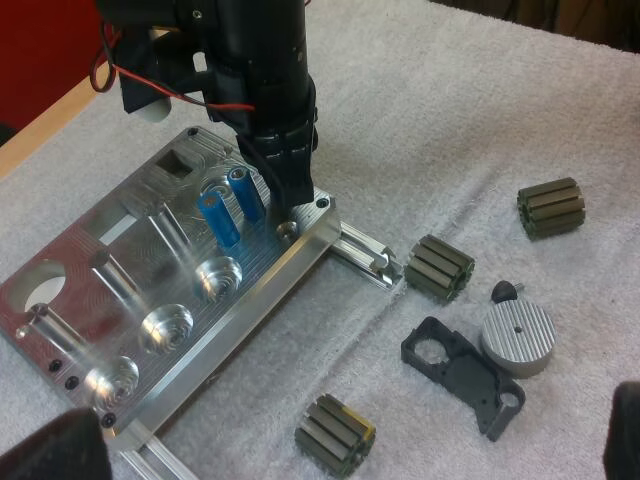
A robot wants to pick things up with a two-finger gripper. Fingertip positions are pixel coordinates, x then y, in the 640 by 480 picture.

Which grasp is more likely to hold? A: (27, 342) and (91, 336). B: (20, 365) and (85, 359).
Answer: A

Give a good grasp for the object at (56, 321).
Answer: [[40, 355], [81, 312]]

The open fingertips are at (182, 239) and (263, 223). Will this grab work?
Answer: Yes

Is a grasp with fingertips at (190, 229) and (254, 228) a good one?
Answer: Yes

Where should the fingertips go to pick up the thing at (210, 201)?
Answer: [[184, 230], [261, 224]]

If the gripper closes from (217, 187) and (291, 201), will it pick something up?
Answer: Yes

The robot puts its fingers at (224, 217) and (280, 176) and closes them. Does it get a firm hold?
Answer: No

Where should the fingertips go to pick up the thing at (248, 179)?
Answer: [[222, 182], [282, 214]]

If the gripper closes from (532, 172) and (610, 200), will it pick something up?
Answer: No

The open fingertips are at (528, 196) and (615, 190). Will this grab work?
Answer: No

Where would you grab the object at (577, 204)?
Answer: [[509, 223], [590, 209]]

